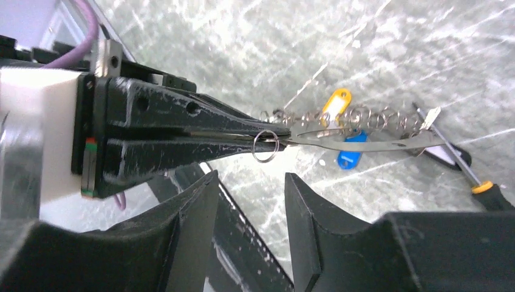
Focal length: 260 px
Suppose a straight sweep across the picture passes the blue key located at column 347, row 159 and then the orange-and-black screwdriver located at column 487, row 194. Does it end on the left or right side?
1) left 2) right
2
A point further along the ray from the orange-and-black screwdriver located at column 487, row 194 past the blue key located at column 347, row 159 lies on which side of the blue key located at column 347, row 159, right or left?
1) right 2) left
2
